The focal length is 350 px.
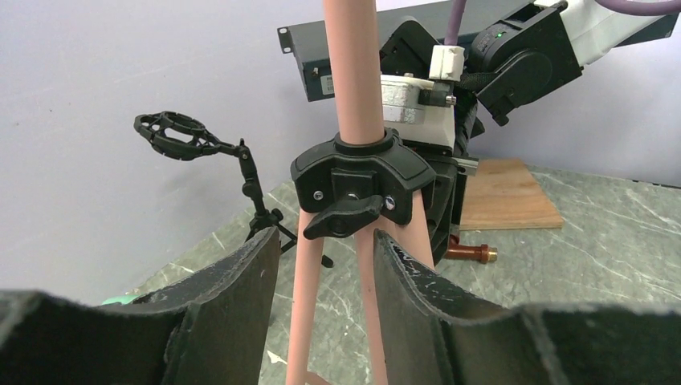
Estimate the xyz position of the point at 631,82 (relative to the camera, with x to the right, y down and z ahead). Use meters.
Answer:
(0.517, -0.199, 0.607)

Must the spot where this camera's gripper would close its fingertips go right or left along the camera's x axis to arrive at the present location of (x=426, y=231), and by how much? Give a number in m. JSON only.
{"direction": "right", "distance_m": 0.043}

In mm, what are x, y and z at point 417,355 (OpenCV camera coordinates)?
(15, 31, 66)

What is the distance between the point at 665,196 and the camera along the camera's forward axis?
584mm

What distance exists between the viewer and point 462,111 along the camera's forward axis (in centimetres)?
29.8

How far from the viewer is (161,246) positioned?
578mm

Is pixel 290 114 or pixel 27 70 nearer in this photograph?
pixel 27 70

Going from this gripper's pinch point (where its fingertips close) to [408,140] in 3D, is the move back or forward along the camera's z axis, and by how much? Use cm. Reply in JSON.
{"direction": "forward", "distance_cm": 9.3}

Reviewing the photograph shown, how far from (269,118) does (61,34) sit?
0.359m

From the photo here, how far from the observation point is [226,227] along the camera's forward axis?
2.180 feet

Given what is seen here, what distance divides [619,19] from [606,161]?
0.559 meters

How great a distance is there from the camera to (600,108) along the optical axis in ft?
2.138

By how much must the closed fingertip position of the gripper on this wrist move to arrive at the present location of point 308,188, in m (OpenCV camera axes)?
(-0.007, -0.020, -0.002)

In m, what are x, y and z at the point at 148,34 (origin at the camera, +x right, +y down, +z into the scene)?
(-0.278, -0.232, 0.498)

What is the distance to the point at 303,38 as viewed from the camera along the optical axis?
0.475 m

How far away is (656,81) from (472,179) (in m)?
0.339

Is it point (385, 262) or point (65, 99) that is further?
point (65, 99)

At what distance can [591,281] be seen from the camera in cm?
45.6

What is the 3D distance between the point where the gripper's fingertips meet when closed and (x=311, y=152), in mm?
36

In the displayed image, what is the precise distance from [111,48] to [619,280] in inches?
29.44

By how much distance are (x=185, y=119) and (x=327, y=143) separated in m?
0.342

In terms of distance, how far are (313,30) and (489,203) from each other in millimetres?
408

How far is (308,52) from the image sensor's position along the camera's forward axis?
38.9 centimetres

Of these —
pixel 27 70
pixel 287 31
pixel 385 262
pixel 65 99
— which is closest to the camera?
pixel 385 262

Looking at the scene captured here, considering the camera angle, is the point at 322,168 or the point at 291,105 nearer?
the point at 322,168

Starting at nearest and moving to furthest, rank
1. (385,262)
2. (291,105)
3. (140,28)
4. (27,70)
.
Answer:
(385,262) → (27,70) → (140,28) → (291,105)

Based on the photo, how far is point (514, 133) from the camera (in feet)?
2.509
